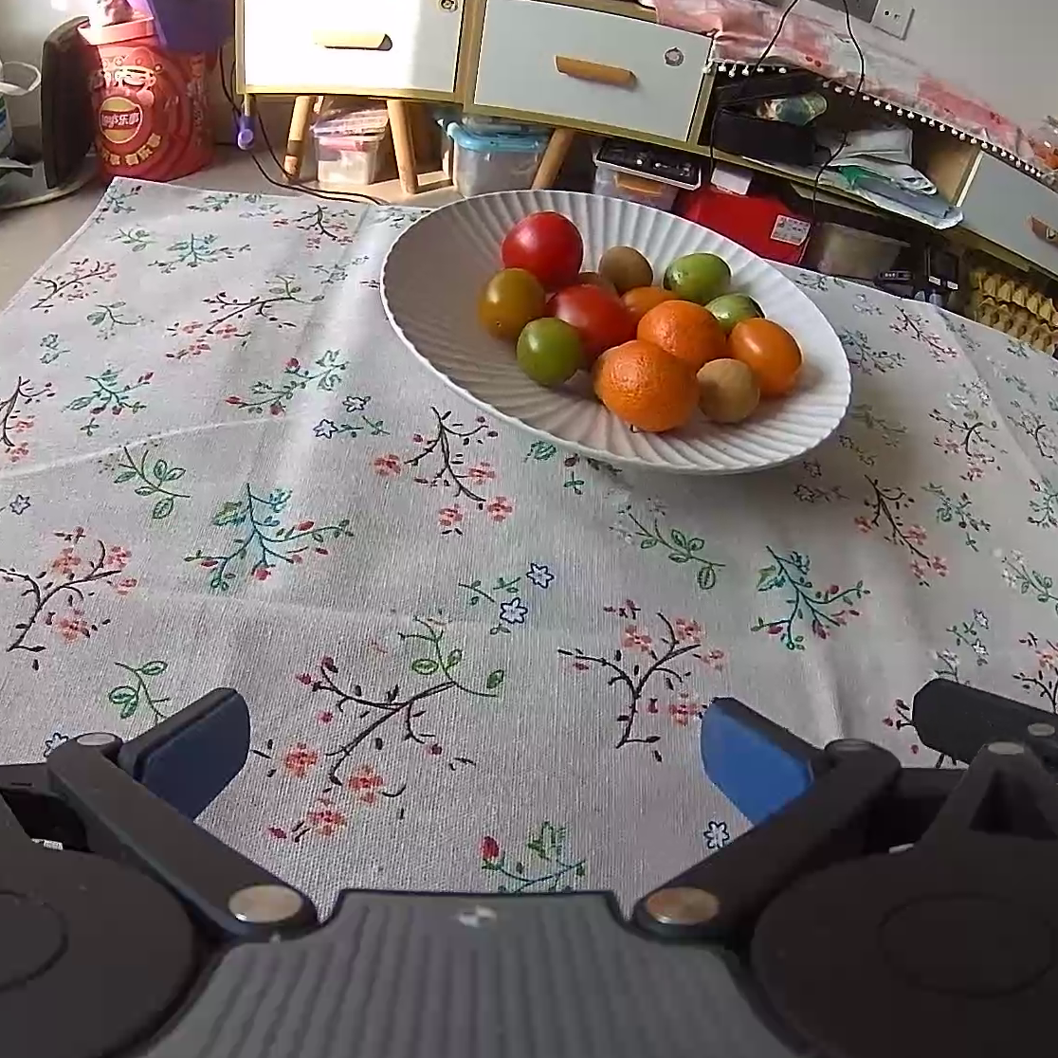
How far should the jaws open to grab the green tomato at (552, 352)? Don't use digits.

Three centimetres

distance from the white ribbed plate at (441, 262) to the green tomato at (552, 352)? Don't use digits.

Eight centimetres

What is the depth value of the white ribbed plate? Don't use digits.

Thirty-one centimetres

